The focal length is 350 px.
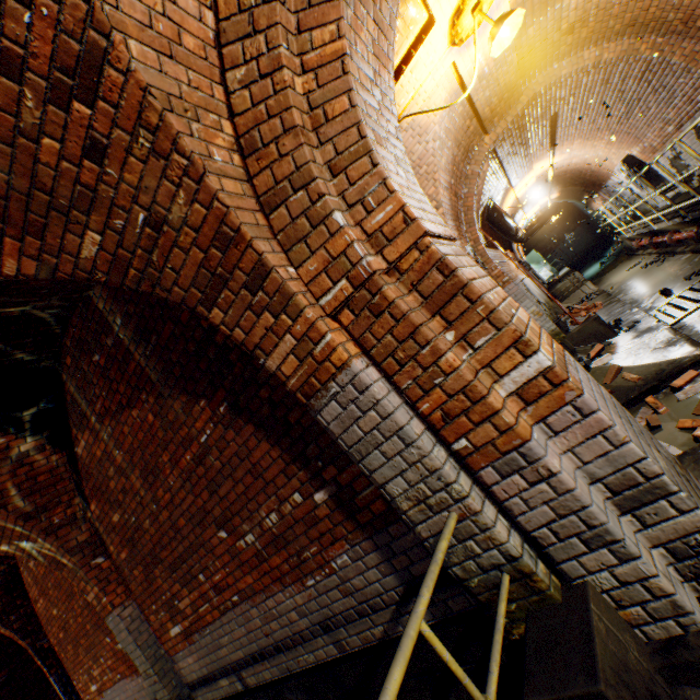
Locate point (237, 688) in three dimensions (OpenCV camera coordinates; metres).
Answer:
(-1.20, 3.62, 3.74)

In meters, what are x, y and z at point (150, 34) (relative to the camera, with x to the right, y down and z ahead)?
(-0.95, -1.50, 1.66)

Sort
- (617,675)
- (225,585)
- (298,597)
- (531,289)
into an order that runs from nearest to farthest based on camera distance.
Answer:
(617,675) → (298,597) → (225,585) → (531,289)

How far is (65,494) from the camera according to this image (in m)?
4.50

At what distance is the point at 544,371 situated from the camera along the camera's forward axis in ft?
5.58

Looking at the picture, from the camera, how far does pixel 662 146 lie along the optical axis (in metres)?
8.88

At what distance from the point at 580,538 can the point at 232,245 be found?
230cm

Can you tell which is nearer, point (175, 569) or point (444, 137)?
point (175, 569)

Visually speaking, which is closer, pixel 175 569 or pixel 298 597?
pixel 298 597

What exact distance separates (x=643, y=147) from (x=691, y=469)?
1080 cm

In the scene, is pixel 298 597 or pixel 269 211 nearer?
pixel 269 211

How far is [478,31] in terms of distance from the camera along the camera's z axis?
4227 millimetres

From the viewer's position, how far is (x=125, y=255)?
2.13m

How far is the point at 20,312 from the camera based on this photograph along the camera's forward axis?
10.3 ft

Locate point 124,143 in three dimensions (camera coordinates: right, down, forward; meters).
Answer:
(-1.15, -1.05, 1.78)

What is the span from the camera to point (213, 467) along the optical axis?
3.07m

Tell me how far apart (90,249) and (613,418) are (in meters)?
3.02

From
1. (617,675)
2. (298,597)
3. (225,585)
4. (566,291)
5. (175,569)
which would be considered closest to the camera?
(617,675)

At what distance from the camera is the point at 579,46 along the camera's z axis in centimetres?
592

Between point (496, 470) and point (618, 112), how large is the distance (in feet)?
35.8

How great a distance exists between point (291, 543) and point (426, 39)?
5.11 meters

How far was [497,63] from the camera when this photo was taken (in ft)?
16.7

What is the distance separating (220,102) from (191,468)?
2890 millimetres
